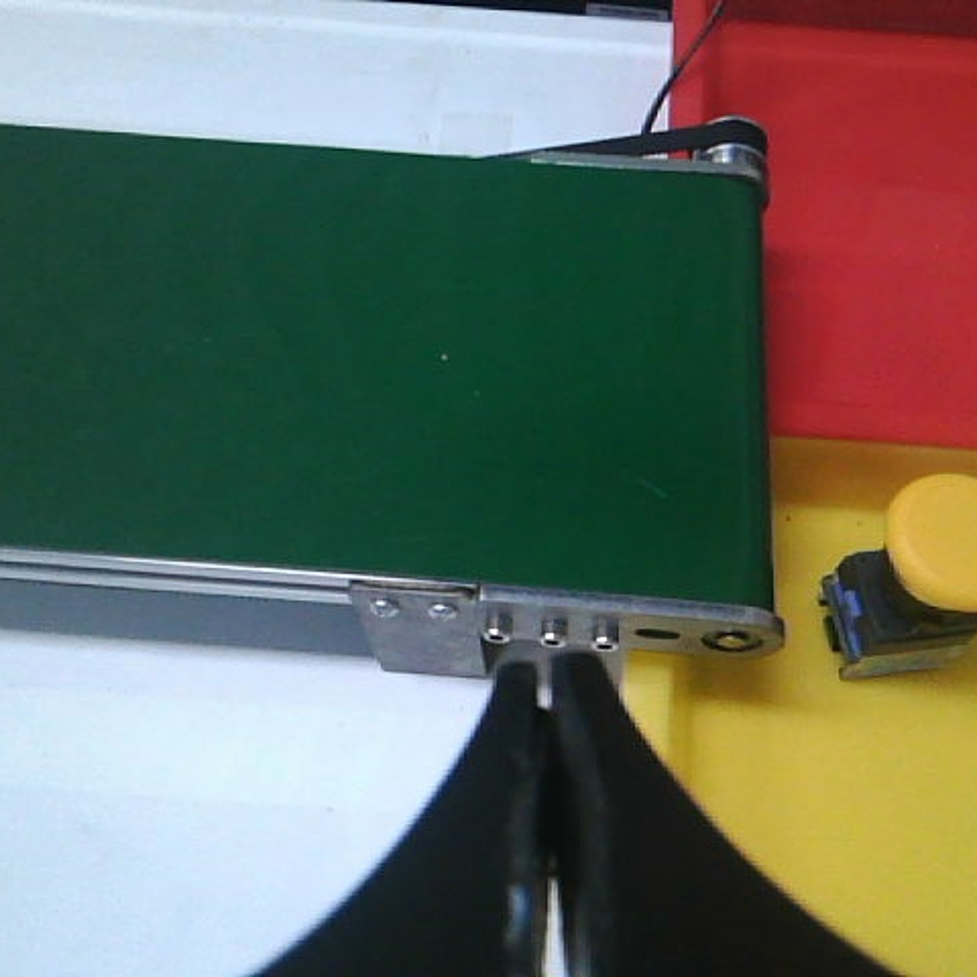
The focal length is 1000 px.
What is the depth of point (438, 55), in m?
0.46
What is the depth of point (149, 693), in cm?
31.6
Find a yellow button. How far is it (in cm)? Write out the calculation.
Pixel: (961, 544)
Opposite edges: (961, 475), (961, 611)
Apparent size = 611 - 475 = 136 px
Physical size ≈ 3.7 cm
Depth = focal length * physical size / apparent size = 1000 * 3.7 / 136 = 27.2 cm
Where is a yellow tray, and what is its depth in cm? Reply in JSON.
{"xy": [975, 825], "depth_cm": 29.7}
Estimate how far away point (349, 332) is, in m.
0.30
